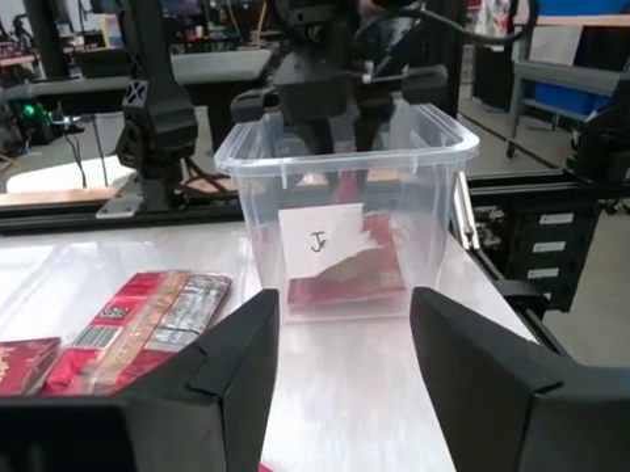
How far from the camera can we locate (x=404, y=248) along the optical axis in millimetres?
326

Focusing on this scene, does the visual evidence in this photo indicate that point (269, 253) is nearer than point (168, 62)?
Yes

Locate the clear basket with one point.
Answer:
(343, 209)

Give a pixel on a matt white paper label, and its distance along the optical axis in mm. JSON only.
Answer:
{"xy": [322, 239], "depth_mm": 313}

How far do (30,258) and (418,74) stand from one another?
0.47m

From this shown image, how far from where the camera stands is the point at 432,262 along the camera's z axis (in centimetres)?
33.6

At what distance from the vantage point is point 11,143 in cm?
433.9

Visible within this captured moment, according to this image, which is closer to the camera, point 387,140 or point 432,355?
point 432,355

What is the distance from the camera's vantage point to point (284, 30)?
1.058ft

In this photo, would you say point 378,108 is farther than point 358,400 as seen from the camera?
Yes

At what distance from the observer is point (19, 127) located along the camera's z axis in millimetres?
4421

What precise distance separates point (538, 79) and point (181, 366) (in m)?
3.88

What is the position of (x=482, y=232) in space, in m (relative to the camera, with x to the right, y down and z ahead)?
(0.245, -0.005, 0.626)

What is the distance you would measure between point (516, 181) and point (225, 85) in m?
0.57

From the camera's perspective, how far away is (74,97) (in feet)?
2.67

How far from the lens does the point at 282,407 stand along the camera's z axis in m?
0.28

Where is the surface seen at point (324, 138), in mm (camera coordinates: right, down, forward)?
(8, -82, 356)

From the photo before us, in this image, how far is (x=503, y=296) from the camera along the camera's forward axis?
1.258 feet

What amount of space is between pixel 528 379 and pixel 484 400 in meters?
0.01
